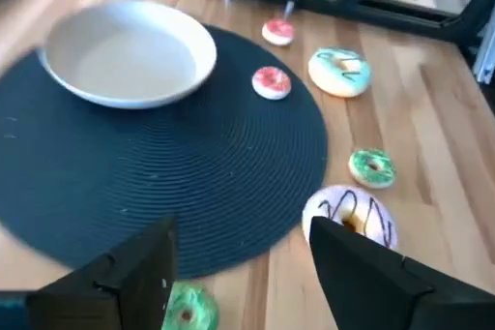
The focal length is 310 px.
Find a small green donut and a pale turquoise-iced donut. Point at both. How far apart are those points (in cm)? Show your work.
Small green donut: pixel (371, 165), depth ≈ 33.7 cm
Pale turquoise-iced donut: pixel (339, 69), depth ≈ 41.4 cm
Gap across the image ≈ 13.1 cm
Depth gap = 41.4 - 33.7 = 7.7 cm
Distance = √(gap across the image² + depth gap²) = √(13.1² + 7.7²) = 15.2 cm
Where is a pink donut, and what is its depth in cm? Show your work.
Location: (343, 203)
Edge pixels: (303, 211), (391, 219)
Apparent size = √((391 - 303)² + (219 - 211)²) = 88 px
Actual size ≈ 8.1 cm
Distance = focal length · actual size / apparent size = 310 · 8.1 / 88 = 28.5 cm
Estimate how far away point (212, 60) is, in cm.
37.6
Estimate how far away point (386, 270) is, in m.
0.07
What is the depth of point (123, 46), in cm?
40.8
